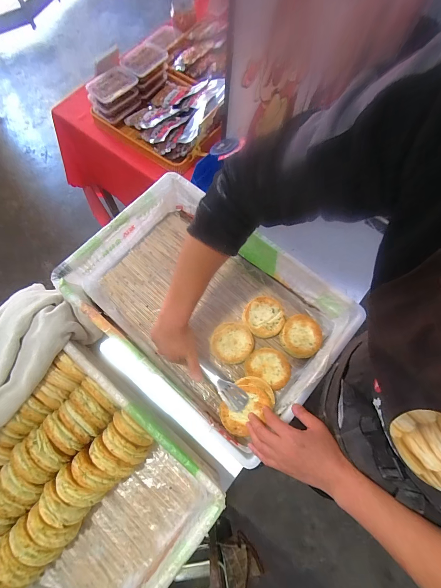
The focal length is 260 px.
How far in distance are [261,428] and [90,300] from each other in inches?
19.24

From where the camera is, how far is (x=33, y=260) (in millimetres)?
1604

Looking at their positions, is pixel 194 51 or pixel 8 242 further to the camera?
pixel 8 242

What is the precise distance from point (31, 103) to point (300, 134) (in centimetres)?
271.6

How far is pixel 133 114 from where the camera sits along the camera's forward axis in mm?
1009

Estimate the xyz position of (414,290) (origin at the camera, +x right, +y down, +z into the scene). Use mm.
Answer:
(174, -1, 252)

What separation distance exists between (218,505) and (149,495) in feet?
0.597

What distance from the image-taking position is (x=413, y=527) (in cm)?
32.9

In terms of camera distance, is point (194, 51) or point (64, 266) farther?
point (194, 51)

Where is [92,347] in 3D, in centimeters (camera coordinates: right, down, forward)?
(-32.1, 13.6, 62.7)

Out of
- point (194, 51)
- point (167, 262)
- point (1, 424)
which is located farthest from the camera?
point (194, 51)

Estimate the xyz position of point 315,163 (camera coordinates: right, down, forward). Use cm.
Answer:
(9.7, -13.3, 29.2)

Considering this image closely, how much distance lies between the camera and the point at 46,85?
208.7 cm

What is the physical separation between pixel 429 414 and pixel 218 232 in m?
0.325

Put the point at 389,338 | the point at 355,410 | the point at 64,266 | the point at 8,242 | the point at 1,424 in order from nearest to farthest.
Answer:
the point at 389,338 → the point at 355,410 → the point at 1,424 → the point at 64,266 → the point at 8,242

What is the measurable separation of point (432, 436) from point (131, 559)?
23.38 inches

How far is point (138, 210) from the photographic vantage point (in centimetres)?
66.8

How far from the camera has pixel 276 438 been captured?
0.439 meters

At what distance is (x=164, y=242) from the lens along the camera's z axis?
753 millimetres

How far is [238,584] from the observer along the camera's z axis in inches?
34.85

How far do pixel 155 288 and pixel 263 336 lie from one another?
306 mm

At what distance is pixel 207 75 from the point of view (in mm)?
1096

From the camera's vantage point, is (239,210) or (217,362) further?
(217,362)
